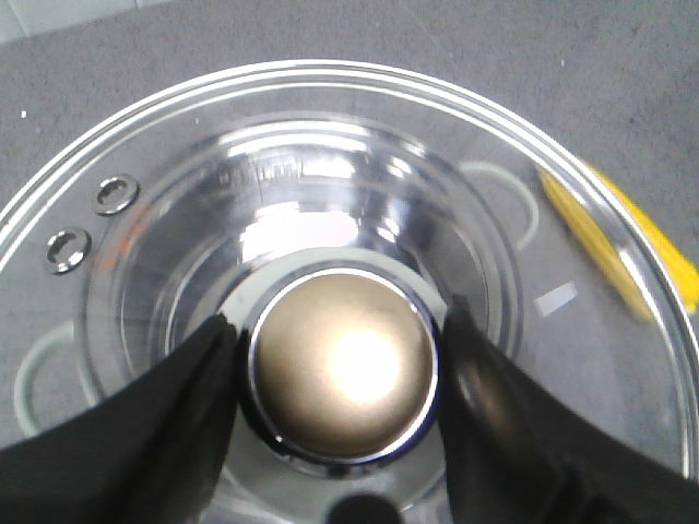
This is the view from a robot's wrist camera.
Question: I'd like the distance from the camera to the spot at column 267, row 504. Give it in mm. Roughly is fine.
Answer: 111mm.

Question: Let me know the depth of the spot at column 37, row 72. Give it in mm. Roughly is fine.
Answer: 541mm.

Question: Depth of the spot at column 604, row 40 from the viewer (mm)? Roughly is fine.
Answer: 604mm.

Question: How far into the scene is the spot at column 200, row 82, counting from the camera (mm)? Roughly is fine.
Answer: 187mm.

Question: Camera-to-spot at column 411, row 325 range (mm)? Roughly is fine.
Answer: 113mm.

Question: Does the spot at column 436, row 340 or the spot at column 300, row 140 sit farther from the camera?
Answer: The spot at column 300, row 140.

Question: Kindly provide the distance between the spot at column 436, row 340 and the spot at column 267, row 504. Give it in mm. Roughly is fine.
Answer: 49mm.

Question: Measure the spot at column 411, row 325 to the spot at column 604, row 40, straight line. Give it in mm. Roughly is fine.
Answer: 610mm.

